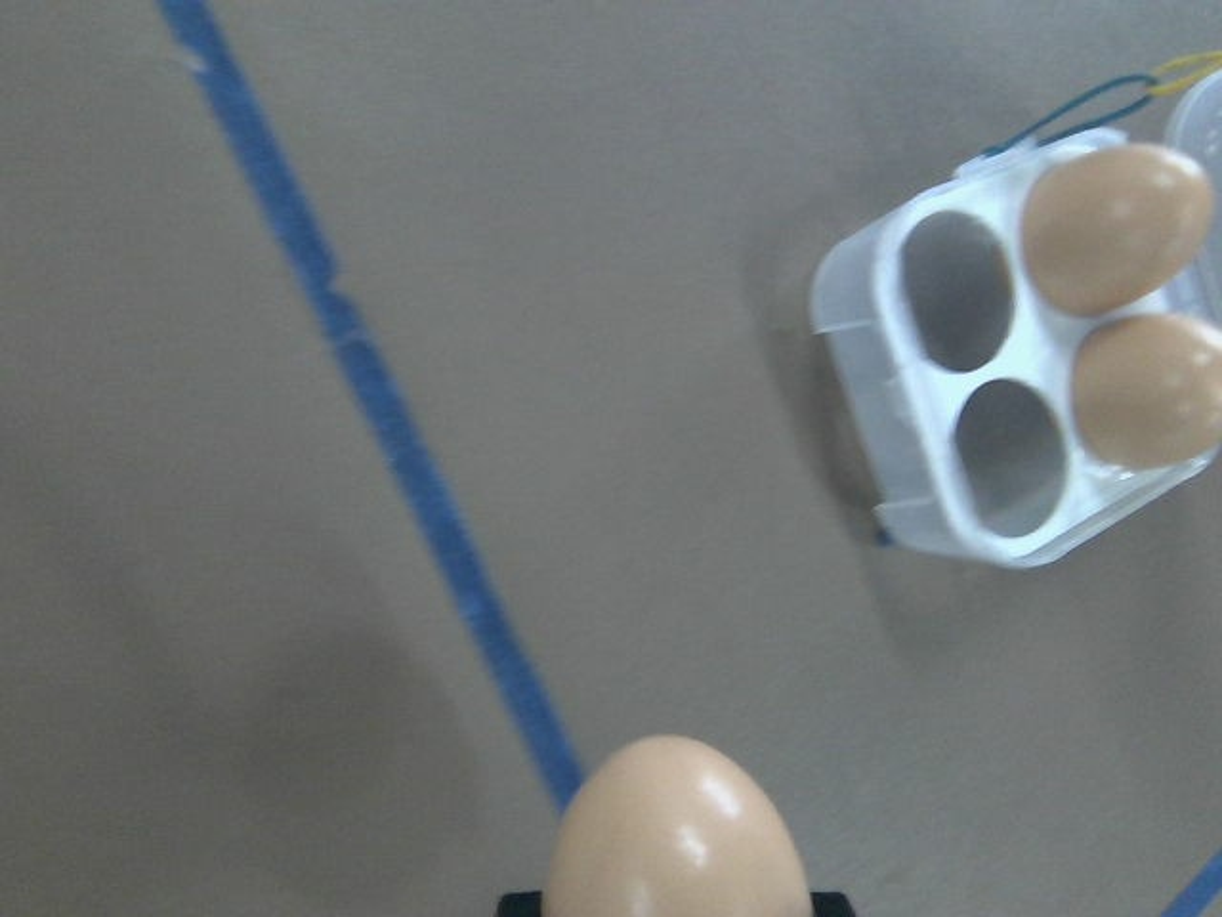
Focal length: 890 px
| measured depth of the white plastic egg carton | 266 millimetres. |
